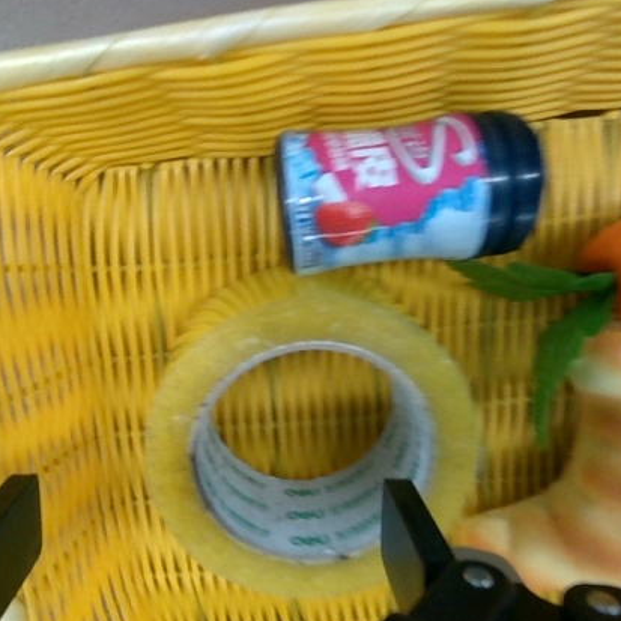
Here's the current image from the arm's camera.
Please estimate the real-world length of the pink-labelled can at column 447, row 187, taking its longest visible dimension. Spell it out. eight centimetres
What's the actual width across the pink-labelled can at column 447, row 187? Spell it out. four centimetres
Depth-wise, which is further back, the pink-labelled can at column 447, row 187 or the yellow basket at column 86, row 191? the yellow basket
